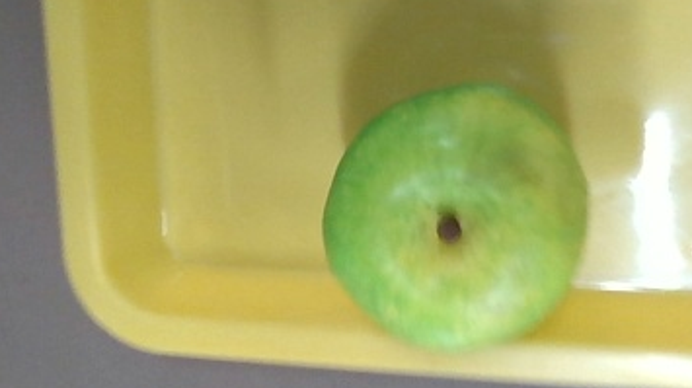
Q1. Would the apple need to be nudged right or left to be horizontally centred in the image?
A1. left

Q2. Based on the photo, is the apple too wide to grip with fingers that open to 3 centimetres? True or false?
A2. true

